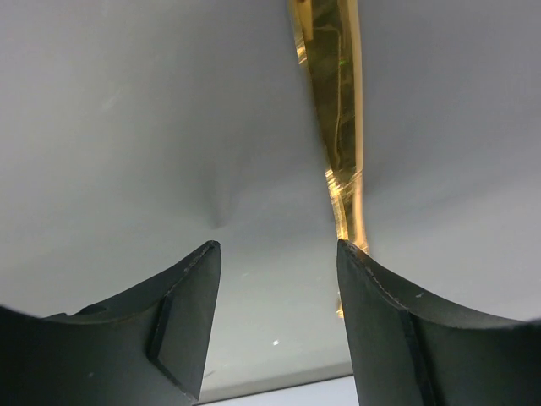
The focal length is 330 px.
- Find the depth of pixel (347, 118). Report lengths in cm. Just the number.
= 12.9
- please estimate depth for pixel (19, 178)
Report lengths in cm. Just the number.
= 14.0
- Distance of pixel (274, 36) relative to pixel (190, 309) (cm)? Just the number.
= 9.3
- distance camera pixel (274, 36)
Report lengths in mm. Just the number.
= 112
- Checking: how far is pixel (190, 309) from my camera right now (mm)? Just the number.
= 98
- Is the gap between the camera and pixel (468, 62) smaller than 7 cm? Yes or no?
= no
